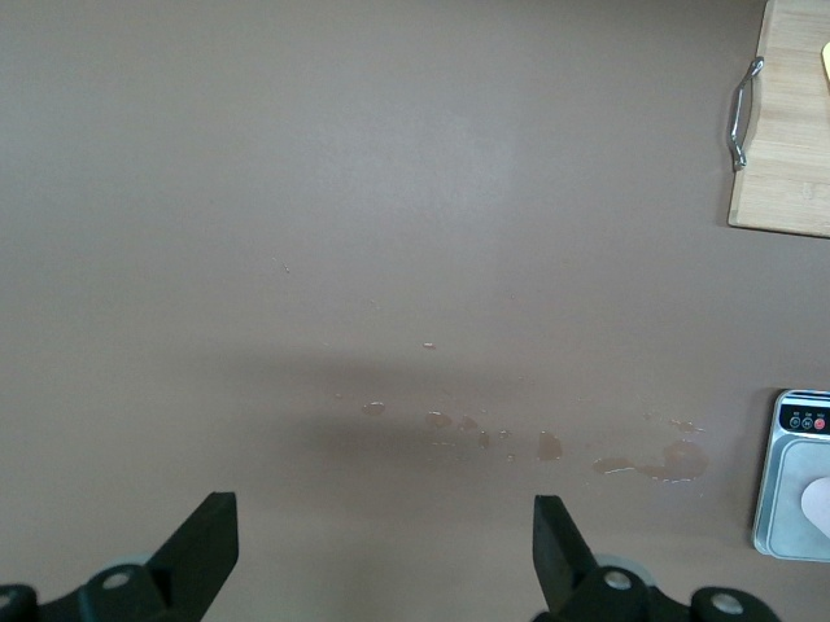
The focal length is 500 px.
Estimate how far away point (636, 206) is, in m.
0.555
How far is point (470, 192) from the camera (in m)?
0.548
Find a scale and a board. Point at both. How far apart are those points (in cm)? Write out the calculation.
Scale: at (785, 494), depth ~ 56.7 cm
Board: at (785, 130), depth ~ 54.1 cm
Offset in the image plane ~ 40.6 cm
Depth offset = 56.7 - 54.1 = 2.6 cm
Straight-line distance = sqrt(offset in the image plane**2 + depth offset**2) = sqrt(40.6**2 + 2.6**2) = 40.7 cm
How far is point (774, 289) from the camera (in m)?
0.571
